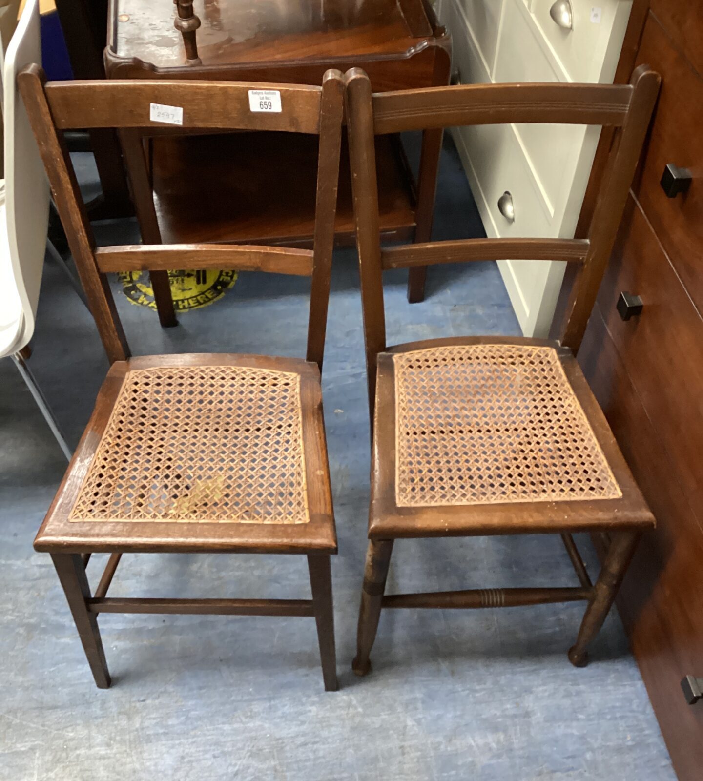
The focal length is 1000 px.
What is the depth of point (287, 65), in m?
1.854
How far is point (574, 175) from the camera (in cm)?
176.9
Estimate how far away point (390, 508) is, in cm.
143.3
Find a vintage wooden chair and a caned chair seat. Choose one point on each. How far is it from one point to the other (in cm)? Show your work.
Vintage wooden chair: pixel (164, 394), depth ≈ 159.9 cm
Caned chair seat: pixel (198, 460), depth ≈ 151.5 cm
Difference in the image plane ≈ 12.1 cm
Depth difference = 159.9 - 151.5 = 8.4 cm
Total distance = √(difference in the image plane² + depth difference²) = √(12.1² + 8.4²) = 14.7 cm
